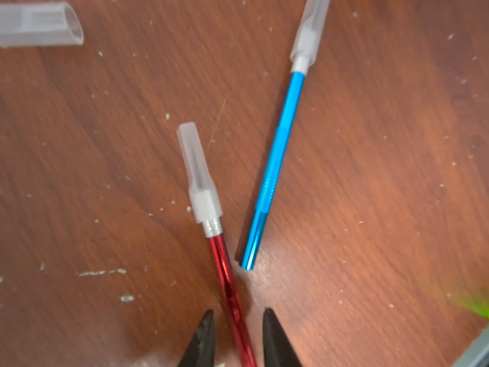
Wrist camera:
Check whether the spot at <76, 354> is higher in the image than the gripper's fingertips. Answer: no
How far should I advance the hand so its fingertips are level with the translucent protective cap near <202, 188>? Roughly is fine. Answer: approximately 3 centimeters
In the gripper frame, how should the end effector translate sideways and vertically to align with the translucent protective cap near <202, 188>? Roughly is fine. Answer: left: 2 centimeters and up: 5 centimeters
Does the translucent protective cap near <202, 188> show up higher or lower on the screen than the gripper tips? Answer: higher
